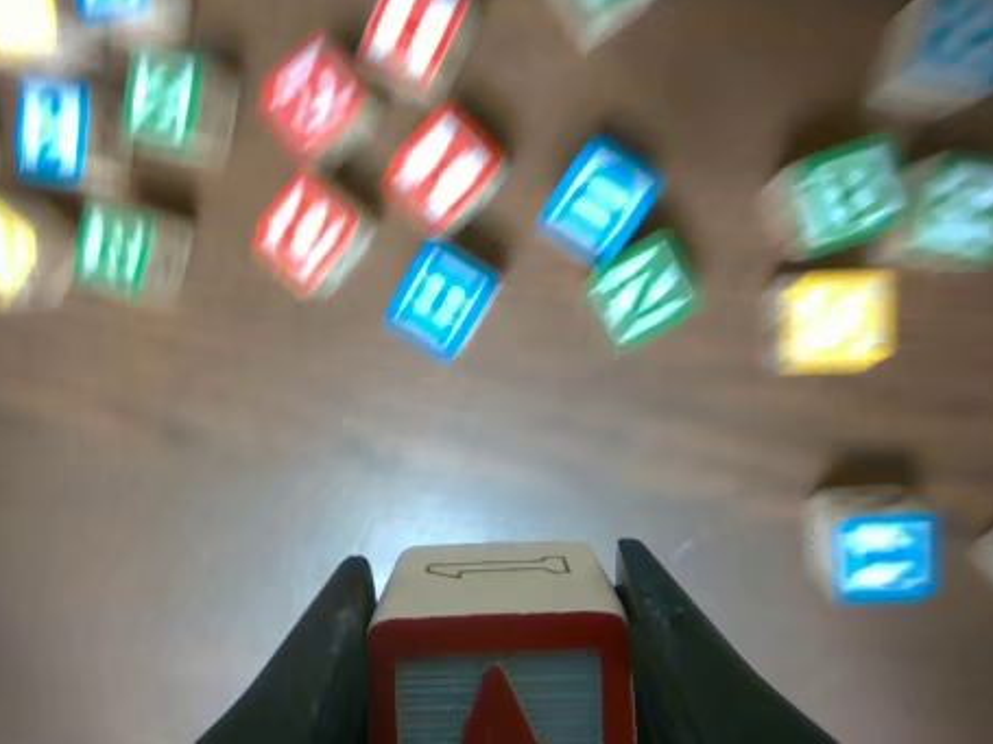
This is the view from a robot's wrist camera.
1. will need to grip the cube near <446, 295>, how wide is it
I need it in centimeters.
approximately 3.1 cm
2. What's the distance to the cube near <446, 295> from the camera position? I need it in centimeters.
approximately 25.4 cm
